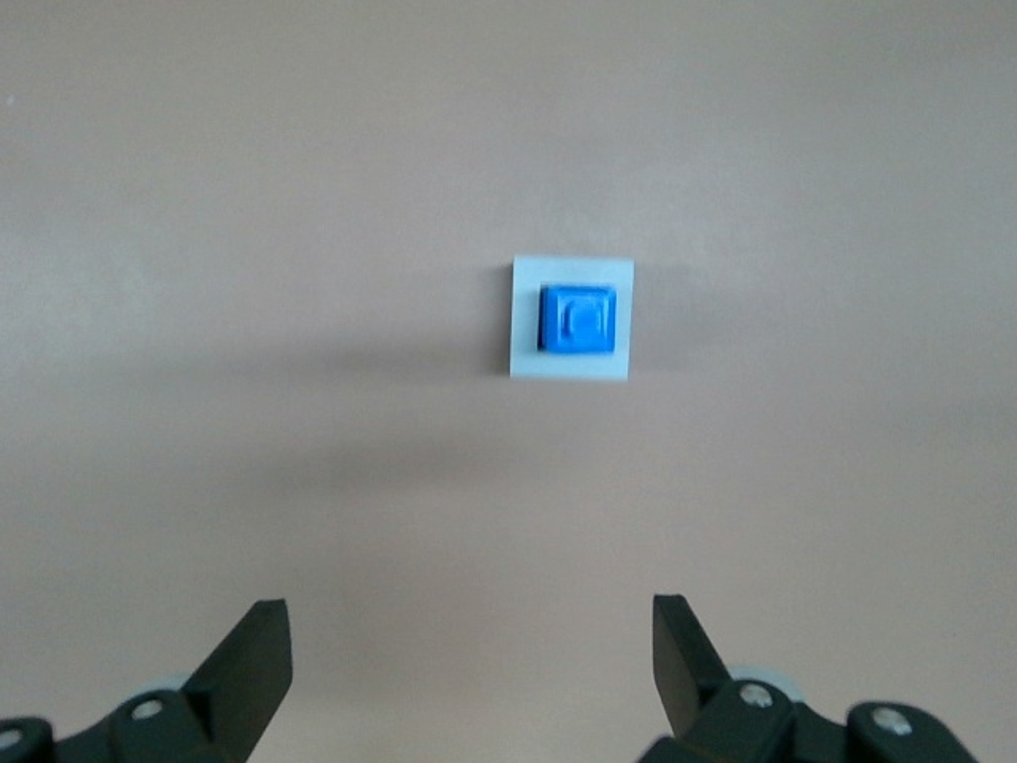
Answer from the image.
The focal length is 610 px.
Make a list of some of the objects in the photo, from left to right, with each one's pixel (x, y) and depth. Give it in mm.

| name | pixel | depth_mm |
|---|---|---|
| light blue square block | [529, 272] | 463 |
| blue plastic cube | [574, 320] | 425 |

